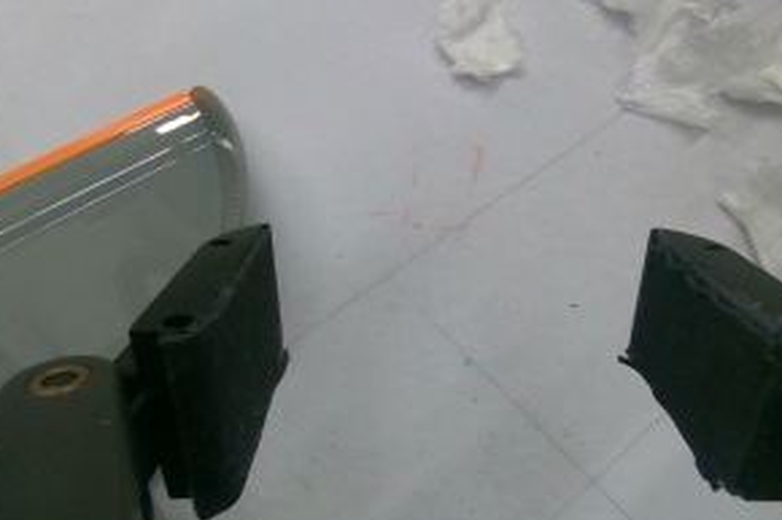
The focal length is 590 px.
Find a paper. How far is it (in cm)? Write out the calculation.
Pixel: (481, 44)
Opposite edges: (438, 40), (519, 40)
Size in the image = 519 − 438 = 81 px
Real size ≈ 3.6 cm
Depth = focal length × real size ÷ size in the image = 590 × 3.6 ÷ 81 = 26.2 cm
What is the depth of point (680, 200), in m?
0.208
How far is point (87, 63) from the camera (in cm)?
27.7
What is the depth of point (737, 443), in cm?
8.4
